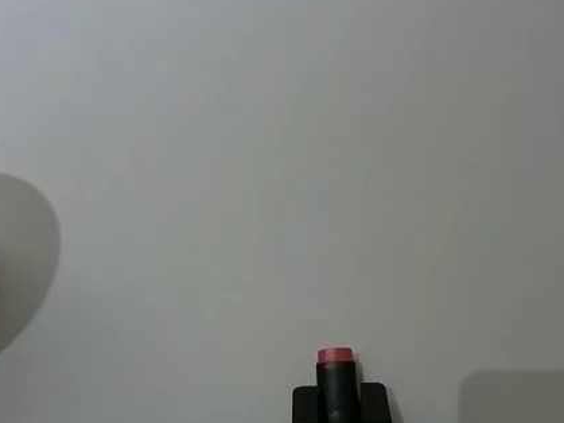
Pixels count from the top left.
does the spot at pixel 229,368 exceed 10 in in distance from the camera Nope.
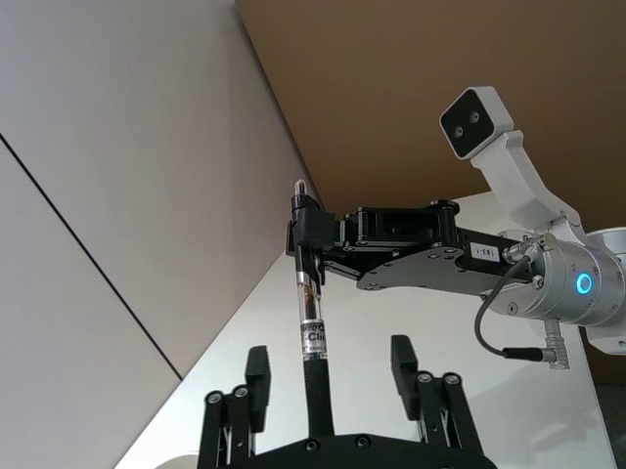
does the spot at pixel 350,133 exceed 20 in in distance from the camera Yep.
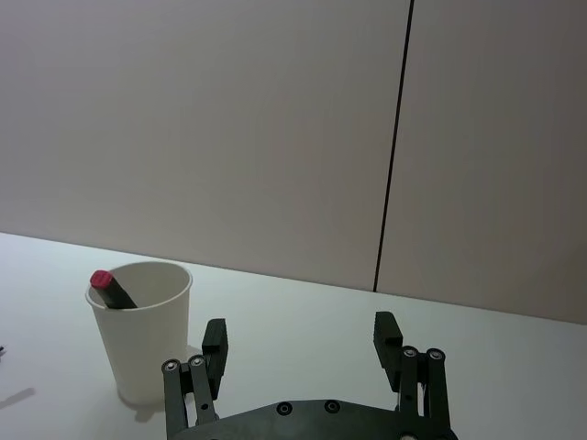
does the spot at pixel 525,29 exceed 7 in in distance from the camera Yep.
